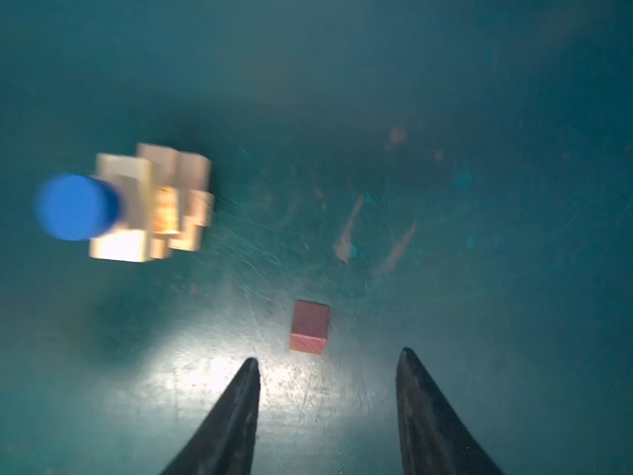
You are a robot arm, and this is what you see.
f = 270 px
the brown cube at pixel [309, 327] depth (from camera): 224 millimeters
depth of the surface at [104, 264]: 232 millimeters
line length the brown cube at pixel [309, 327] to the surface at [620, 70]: 351 millimeters
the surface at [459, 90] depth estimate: 231 millimeters
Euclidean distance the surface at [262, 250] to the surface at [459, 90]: 220 millimeters
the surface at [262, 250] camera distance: 234 millimeters
